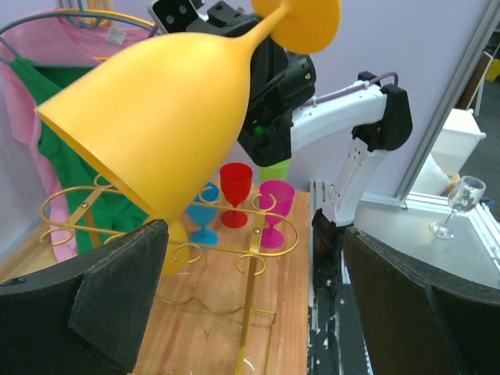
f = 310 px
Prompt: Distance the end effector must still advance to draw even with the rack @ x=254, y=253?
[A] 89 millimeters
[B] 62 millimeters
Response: A

